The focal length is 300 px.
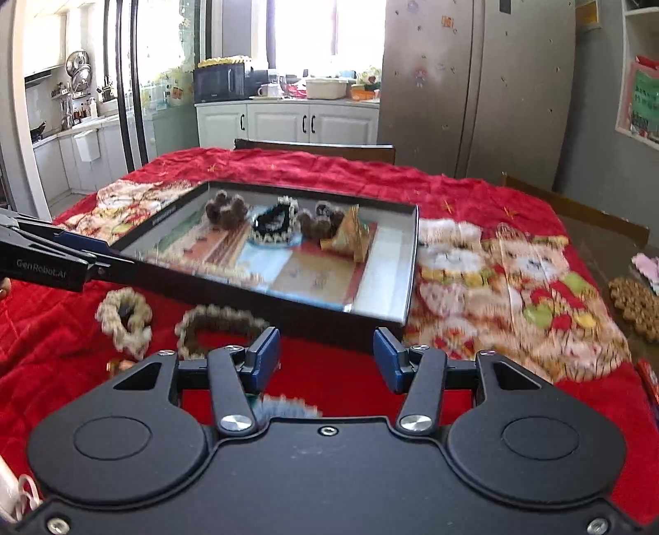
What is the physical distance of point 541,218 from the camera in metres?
0.45

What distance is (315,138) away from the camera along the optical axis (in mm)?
1799

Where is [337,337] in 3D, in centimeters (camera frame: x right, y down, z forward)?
(0.8, 6.1, 23.2)

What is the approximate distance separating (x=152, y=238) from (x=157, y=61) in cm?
204.0

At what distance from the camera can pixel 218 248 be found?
1.140 feet

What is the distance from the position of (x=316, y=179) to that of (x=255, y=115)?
1575mm

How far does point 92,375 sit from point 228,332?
0.14 meters

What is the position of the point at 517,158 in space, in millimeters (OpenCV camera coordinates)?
(881, -466, 1171)

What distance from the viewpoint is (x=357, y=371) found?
0.22 metres

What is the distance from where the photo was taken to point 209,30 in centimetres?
179.9

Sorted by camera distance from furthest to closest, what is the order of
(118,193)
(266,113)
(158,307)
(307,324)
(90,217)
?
1. (266,113)
2. (118,193)
3. (90,217)
4. (158,307)
5. (307,324)

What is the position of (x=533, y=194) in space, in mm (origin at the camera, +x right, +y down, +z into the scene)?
(504, -156, 615)

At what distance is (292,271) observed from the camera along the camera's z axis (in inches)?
12.38

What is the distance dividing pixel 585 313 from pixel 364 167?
0.47 meters

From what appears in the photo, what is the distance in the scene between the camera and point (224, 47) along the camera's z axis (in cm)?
193.5

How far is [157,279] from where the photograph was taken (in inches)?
10.52

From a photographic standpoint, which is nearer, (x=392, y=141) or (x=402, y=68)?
(x=402, y=68)

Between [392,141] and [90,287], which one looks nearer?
[90,287]

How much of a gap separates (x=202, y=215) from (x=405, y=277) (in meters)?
0.29

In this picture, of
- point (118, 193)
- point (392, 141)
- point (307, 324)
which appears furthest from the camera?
point (392, 141)

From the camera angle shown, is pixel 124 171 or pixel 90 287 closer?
pixel 90 287

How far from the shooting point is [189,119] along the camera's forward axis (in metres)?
2.03

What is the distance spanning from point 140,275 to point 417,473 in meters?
0.31
